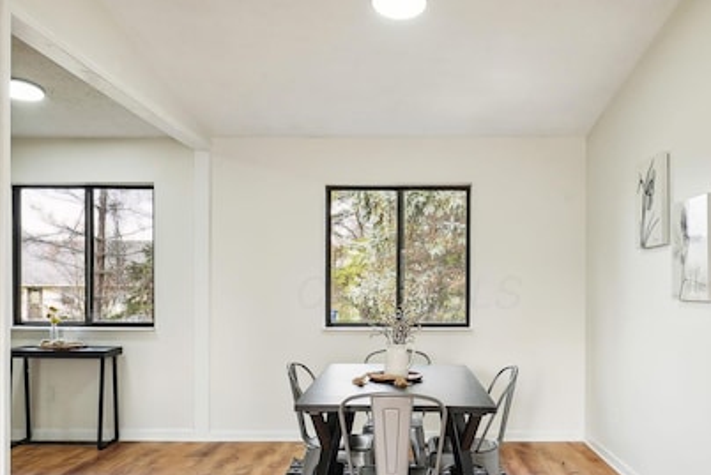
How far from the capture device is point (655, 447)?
3026 mm

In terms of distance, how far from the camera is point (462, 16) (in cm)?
327

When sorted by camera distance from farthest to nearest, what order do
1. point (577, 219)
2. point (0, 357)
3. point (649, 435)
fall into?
point (577, 219), point (649, 435), point (0, 357)

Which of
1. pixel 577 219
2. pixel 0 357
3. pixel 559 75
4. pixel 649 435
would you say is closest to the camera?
pixel 0 357

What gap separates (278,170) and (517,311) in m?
2.25

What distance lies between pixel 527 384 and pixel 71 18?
3.81 m

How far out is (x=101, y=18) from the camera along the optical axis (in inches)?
127

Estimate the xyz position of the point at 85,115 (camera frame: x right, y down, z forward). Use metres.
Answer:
(-1.93, -0.86, 4.42)

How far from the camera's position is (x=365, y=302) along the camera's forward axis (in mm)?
4638

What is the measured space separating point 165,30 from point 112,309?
7.88 ft

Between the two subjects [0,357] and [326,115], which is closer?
[0,357]

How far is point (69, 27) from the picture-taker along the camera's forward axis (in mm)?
2919

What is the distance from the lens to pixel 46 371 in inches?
187

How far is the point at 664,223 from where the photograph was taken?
2997 millimetres

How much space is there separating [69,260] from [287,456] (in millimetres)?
2457

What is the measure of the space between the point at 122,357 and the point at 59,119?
1.88 meters

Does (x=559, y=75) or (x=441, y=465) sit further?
(x=559, y=75)

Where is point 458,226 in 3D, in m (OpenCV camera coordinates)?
(0.86, -0.08, 4.64)

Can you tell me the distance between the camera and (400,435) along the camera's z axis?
214 centimetres

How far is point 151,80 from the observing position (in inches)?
149

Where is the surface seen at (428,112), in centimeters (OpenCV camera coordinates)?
(56, -92, 429)

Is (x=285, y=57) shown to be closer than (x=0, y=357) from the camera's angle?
No

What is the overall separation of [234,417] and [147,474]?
0.90 m
